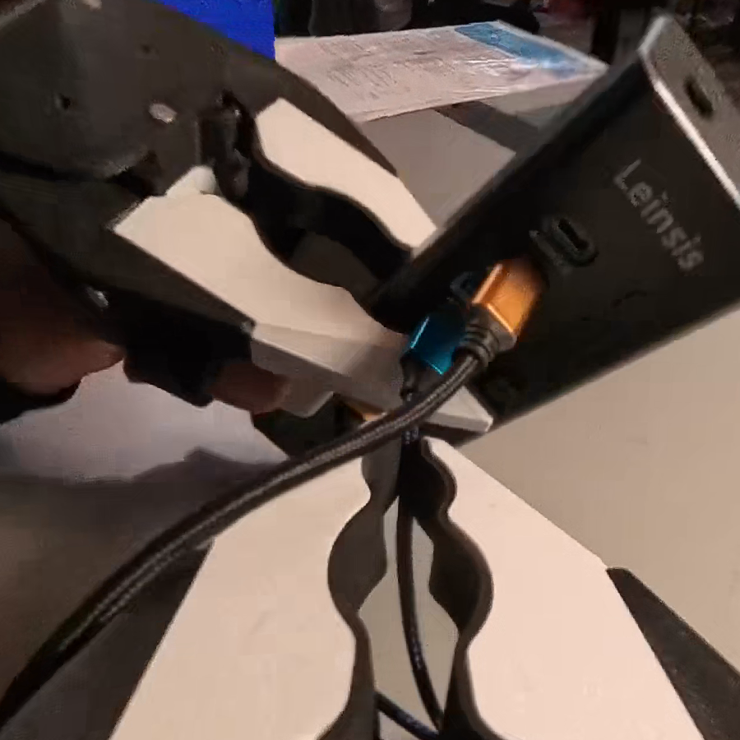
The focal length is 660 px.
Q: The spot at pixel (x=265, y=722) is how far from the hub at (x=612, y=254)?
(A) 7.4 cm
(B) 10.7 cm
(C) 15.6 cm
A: B
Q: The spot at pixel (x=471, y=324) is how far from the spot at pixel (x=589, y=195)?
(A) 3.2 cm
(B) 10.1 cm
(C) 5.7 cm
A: A
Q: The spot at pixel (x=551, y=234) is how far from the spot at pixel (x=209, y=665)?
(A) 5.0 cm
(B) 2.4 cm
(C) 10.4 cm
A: C
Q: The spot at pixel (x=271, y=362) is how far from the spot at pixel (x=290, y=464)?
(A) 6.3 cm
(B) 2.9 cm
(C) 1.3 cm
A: A
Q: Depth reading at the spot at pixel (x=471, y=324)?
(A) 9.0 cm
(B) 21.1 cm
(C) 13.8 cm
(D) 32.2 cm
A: C
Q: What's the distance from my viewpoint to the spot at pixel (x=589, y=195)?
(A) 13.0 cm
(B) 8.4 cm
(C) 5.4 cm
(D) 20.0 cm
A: A
